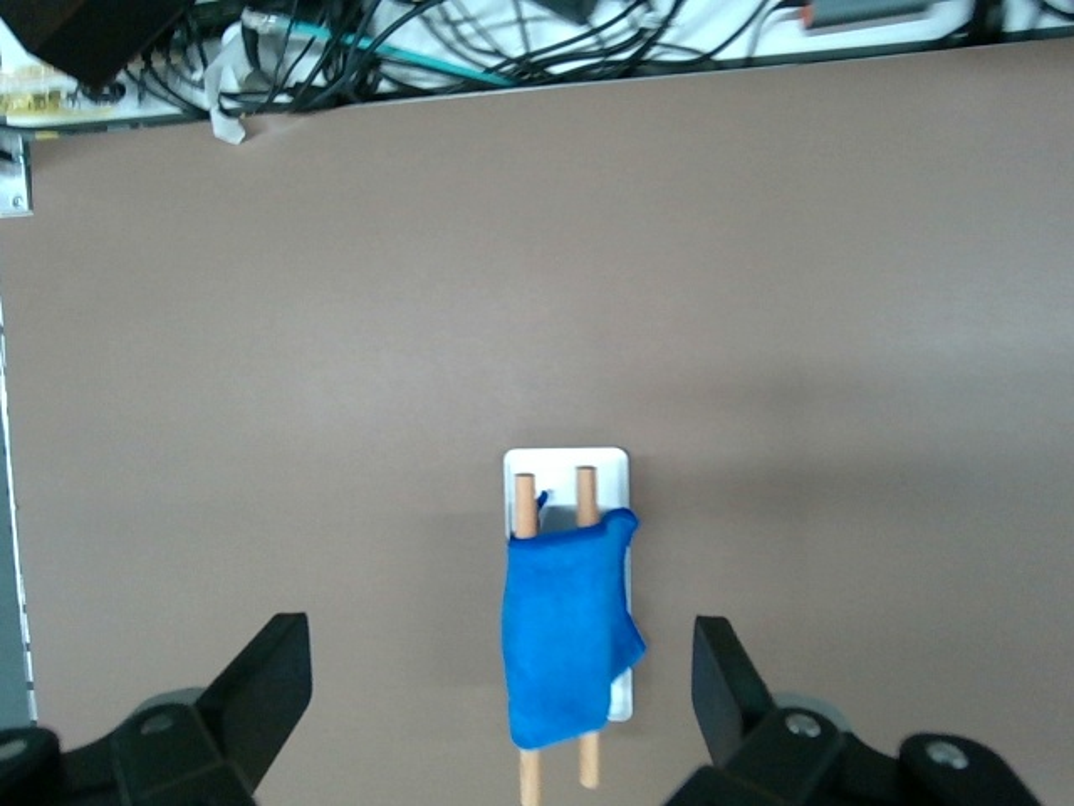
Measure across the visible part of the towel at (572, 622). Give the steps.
True span ~ 14.7 cm
Edge pixels: (566, 531), (580, 734)
Span in the image = sqrt((580 - 566)**2 + (734 - 531)**2) = 203 px
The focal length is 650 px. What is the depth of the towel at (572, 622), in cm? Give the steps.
Distance from the camera = focal length * true span / span in the image = 650 * 14.7 / 203 = 47.1 cm
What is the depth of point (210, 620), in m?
0.615
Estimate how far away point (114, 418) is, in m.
0.617
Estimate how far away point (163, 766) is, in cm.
9.3
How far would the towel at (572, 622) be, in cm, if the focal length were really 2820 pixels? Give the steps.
Distance from the camera = focal length * true span / span in the image = 2820 * 14.7 / 203 = 204.2 cm
